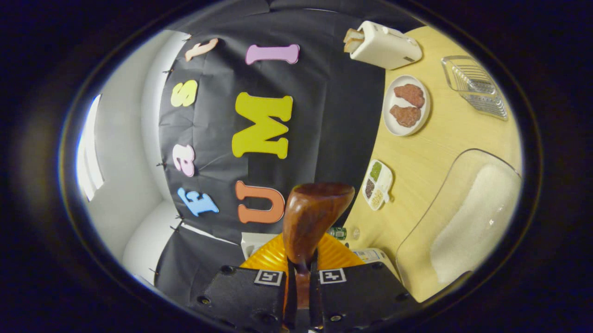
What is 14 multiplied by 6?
14 multiplied by 6 is 84.
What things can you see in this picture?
There are colourful letters on a black sheet, a white toaster, a plate of brown food, a small divided dish, a wire rack, a clear-edged pale tray or board, and a shiny brown object in the gripper.
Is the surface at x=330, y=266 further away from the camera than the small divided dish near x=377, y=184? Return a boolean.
false
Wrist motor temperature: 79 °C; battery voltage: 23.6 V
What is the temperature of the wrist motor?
The wrist motor is at 79 °C.
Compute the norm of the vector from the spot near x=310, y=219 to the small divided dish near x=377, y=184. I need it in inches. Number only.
17.9
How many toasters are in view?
One
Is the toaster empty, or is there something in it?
There is something in it
